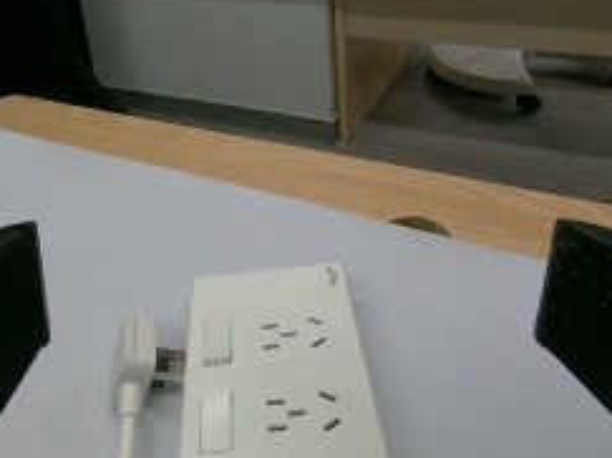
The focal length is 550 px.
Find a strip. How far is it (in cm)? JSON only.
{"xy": [283, 396], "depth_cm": 24.5}
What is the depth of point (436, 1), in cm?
133.6
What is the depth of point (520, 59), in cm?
176.3
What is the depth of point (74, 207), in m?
0.435
